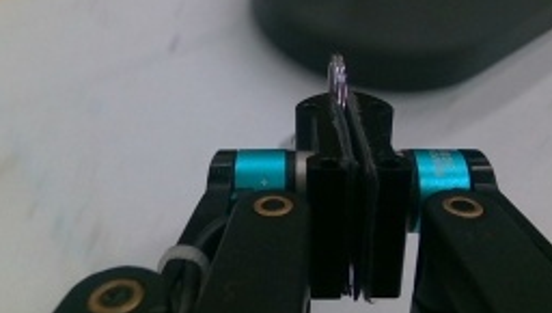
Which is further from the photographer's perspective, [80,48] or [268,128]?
[80,48]

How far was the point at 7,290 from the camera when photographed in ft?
0.550

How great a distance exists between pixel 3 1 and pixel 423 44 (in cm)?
24.7

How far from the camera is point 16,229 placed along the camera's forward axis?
182mm

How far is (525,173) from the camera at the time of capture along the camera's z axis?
21.2 centimetres

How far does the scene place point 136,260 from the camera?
0.177m

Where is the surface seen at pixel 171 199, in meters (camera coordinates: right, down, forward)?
(-0.042, 0.017, 0.194)

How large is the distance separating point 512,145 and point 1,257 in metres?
0.224

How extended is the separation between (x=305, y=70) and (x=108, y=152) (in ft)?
0.344

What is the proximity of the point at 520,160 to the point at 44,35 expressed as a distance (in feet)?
0.832

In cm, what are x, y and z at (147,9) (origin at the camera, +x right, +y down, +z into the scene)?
(-7.5, -8.7, 27.5)

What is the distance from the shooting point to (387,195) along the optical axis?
0.269ft

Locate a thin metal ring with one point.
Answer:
(337, 76)

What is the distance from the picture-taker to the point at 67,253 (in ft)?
0.582

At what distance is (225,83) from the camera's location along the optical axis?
239 millimetres

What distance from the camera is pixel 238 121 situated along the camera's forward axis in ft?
0.730

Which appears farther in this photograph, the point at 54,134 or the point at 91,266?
the point at 54,134
